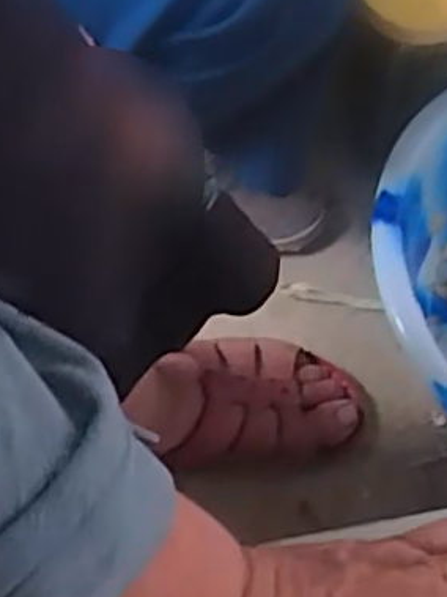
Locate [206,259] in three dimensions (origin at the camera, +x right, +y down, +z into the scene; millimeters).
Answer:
(-9, -22, 480)

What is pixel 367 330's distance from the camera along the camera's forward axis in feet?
2.39

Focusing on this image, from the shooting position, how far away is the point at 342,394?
68.3 centimetres

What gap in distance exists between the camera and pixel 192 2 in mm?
426

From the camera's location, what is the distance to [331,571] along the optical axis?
1.104 ft

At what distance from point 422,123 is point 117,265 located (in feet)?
0.99

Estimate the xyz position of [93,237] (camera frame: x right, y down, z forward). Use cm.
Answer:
(-6.7, -3.3, 46.7)

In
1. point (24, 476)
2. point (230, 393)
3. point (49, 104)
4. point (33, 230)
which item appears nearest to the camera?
point (24, 476)

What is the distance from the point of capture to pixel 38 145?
421 mm

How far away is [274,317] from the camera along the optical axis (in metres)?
0.73

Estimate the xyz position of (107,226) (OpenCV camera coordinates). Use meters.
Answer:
(-0.060, -0.038, 0.462)

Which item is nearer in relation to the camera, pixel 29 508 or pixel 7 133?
pixel 29 508

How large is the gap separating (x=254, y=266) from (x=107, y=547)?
238 millimetres

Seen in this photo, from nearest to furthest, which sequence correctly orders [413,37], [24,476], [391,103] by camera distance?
[24,476]
[413,37]
[391,103]

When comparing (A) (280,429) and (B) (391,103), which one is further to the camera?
(B) (391,103)

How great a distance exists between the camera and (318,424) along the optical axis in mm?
660

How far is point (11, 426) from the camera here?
0.25 m

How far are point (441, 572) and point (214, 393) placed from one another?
317mm

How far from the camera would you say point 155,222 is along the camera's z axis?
46.1 centimetres

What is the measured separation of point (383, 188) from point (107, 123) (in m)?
0.27

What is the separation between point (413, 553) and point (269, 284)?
0.19 metres

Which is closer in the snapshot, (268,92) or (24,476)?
(24,476)

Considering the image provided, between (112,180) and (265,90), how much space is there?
13.1 cm
